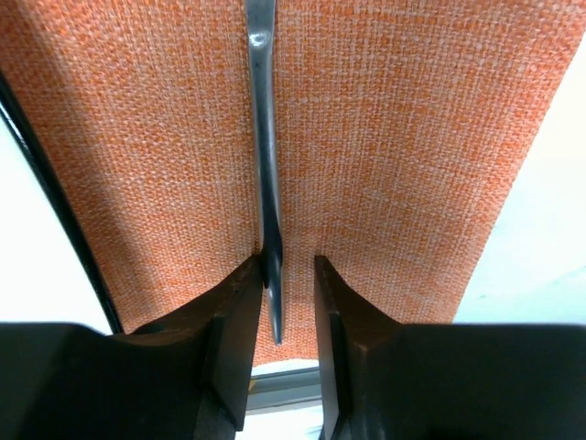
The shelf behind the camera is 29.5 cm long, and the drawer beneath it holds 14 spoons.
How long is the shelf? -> 29.5 cm
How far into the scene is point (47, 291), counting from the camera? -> 14.3 centimetres
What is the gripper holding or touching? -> It isn't gripping anything, but its left fingertip appears to touch a slim, dark metal tool.
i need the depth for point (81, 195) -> 10.7 centimetres
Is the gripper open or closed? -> The gripper is open, with a gap between its fingers.
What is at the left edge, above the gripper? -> a thin black rod-like object
